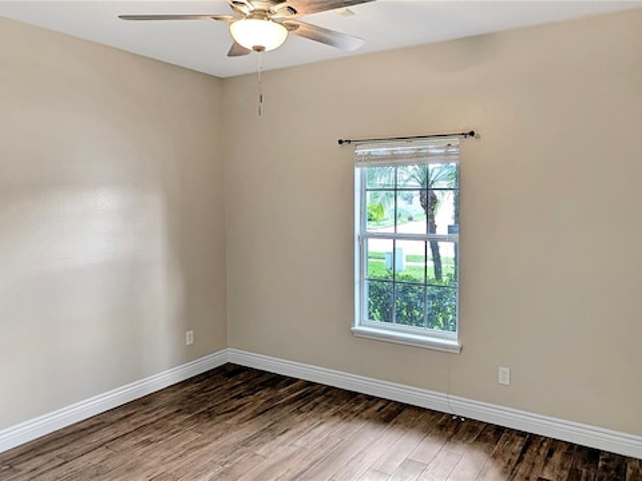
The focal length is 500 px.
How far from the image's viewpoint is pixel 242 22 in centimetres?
214

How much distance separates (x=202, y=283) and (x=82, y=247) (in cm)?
113

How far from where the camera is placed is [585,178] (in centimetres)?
286

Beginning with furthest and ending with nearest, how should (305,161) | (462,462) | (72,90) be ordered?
(305,161)
(72,90)
(462,462)

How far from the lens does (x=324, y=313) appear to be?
4021mm

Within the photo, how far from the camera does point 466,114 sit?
325cm

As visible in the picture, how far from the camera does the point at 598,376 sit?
9.53 ft

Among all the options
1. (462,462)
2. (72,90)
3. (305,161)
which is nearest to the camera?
(462,462)

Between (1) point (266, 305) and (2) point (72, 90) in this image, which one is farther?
(1) point (266, 305)

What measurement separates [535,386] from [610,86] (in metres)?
1.87

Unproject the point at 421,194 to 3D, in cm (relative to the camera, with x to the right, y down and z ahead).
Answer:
(73, -33, 357)

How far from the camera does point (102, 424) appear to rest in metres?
3.45

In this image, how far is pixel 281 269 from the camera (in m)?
4.22

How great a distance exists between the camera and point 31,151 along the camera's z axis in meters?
3.16

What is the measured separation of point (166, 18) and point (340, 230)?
2063 mm

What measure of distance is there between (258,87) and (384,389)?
8.66ft

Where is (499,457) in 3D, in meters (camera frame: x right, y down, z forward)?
(1.04, 1.27, 2.86)

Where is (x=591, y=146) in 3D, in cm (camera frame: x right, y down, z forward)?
(157, -55, 282)

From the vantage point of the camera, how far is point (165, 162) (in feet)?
13.0

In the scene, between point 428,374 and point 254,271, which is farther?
point 254,271

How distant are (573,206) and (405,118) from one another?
1.26 metres

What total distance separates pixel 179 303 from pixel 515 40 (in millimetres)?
3148

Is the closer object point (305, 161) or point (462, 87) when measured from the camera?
point (462, 87)
